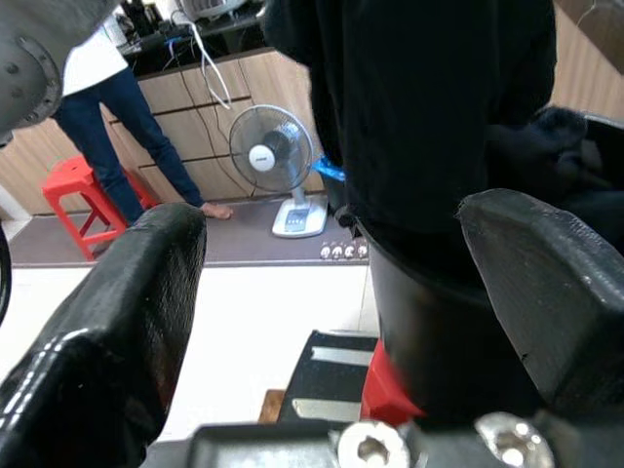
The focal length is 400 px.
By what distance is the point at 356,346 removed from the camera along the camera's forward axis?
2.994 feet

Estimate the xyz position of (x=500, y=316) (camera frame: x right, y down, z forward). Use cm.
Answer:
(4.2, 2.1, 8.6)

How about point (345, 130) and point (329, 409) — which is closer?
point (345, 130)

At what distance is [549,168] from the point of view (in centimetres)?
32.7

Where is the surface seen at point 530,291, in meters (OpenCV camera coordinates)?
(0.042, 0.013, 0.073)

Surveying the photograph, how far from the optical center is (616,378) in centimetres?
5.7

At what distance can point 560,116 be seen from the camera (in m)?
0.347

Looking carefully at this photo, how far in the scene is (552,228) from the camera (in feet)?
0.232

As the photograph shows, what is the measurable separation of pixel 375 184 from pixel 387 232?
0.046 metres

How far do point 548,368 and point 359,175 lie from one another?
220 millimetres

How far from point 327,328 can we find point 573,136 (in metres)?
0.777

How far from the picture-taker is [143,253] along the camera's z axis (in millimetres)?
67

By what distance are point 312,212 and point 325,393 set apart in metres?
0.631

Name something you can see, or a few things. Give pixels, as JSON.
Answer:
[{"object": "floor fan", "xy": [271, 157]}]

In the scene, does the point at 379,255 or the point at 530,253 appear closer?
the point at 530,253

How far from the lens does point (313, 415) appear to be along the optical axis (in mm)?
835

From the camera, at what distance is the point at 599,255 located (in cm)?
6.3

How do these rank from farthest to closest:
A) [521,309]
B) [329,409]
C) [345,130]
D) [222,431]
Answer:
[329,409]
[345,130]
[521,309]
[222,431]
